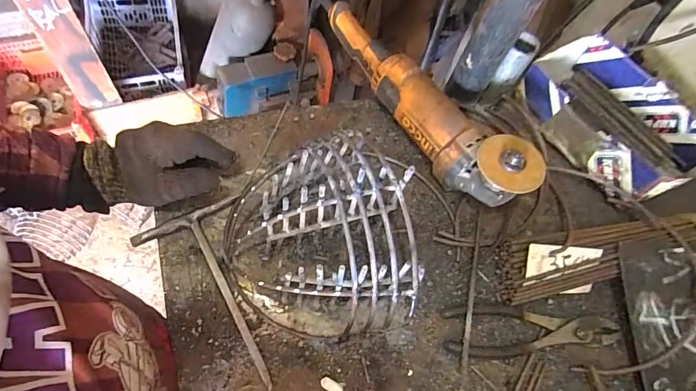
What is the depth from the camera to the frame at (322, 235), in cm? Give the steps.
Edge pixels: (340, 133), (340, 339)
Actual size across the view ≈ 22.2 cm
Size in the image = 339 - 133 = 206 px
Focal length ≈ 400 px
Depth = focal length × actual size / size in the image = 400 × 22.2 / 206 = 43.1 cm
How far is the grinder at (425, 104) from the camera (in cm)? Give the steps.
Edge pixels: (328, 22), (544, 182)
Actual size across the view ≈ 35.3 cm
Size in the image = √((544 - 328)² + (182 - 22)²) = 269 px
Depth = focal length × actual size / size in the image = 400 × 35.3 / 269 = 52.5 cm
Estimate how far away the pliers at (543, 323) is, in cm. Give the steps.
Edge pixels: (447, 341), (617, 341)
Actual size across the view ≈ 19.1 cm
Size in the image = 617 - 447 = 170 px
Depth = focal length × actual size / size in the image = 400 × 19.1 / 170 = 44.9 cm
